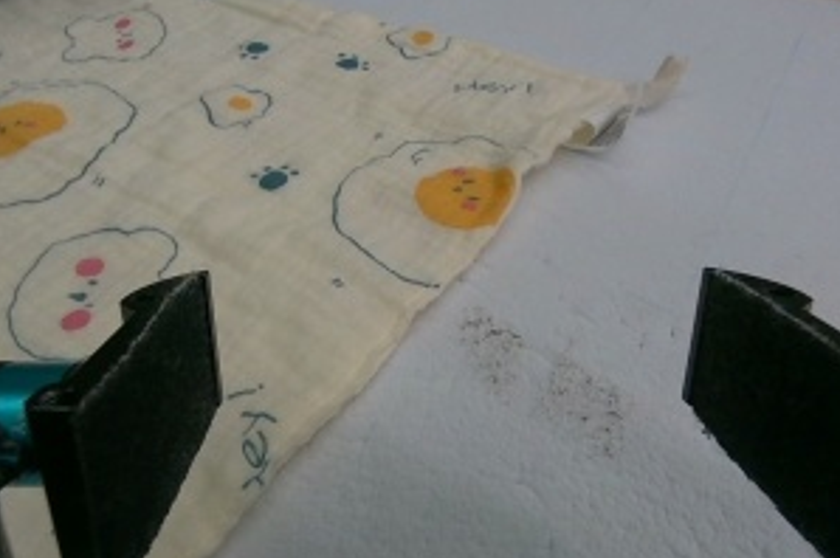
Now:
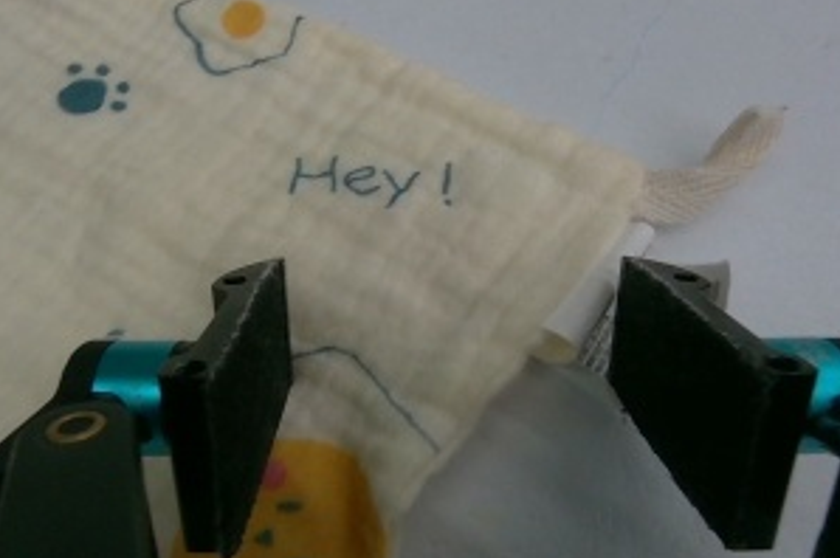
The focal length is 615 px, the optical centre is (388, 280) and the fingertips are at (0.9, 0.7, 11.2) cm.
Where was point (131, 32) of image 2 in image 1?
[365, 44]
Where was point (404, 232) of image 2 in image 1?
[511, 101]
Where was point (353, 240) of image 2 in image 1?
[488, 103]
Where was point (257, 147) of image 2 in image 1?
[436, 80]
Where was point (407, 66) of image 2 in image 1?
[504, 53]
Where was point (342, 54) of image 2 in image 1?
[472, 50]
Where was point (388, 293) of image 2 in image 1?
[507, 117]
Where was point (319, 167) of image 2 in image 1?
[468, 85]
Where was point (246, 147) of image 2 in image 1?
[430, 80]
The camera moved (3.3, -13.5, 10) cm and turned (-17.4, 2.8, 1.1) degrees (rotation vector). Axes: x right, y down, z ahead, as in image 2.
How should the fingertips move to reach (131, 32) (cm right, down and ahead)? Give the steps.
Same point in image 1: (365, 44)
Lens distortion: small
With the camera's turn undone = (365, 44) rotated by (17.4, -2.8, -1.1) degrees = (320, -208)
Parallax in y = -208 - 32 = -240 px
Pixels from centre = -208 - 280 = -488 px
Depth = (focal length * move down - pixels from centre * move ahead) / parallax = (615 * (-13.5) - (-488) * 10) / (-240) = (-8302.5 - (-4880)) / (-240) = -3422.5 / (-240) = 14.3 cm
Right of the camera = (x - centre x) * depth / focal length = (131 - 388) * 14.3 / 615 = -6.0 cm
Down from the camera = (y - centre y) * depth / focal length = (32 - 280) * 14.3 / 615 = -5.8 cm
From the fingertips = (right, down, depth) - fingertips = (-6.0, -5.8, 14.3) - (0.9, 0.7, 11.2) = (-6.9, -6.5, 3.1) cm
Would the fingertips close on that exact spot? no
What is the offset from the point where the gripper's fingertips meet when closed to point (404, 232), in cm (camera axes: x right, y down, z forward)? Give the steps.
Same point in image 1: (511, 101)
Lens distortion: small
With the camera's turn undone = (511, 101) rotated by (17.4, -2.8, -1.1) degrees = (490, -129)
Parallax in y = -129 - 232 = -361 px
Pixels from centre = -129 - 280 = -409 px
Depth = (focal length * move down - pixels from centre * move ahead) / parallax = (615 * (-13.5) - (-409) * 10) / (-361) = (-8302.5 - (-4090)) / (-361) = -4212.5 / (-361) = 11.7 cm
Right of the camera = (x - centre x) * depth / focal length = (404 - 388) * 11.7 / 615 = 0.3 cm
Down from the camera = (y - centre y) * depth / focal length = (232 - 280) * 11.7 / 615 = -0.9 cm
From the fingertips = (right, down, depth) - fingertips = (0.3, -0.9, 11.7) - (0.9, 0.7, 11.2) = (-0.6, -1.6, 0.5) cm
Would the fingertips close on that exact spot? maybe
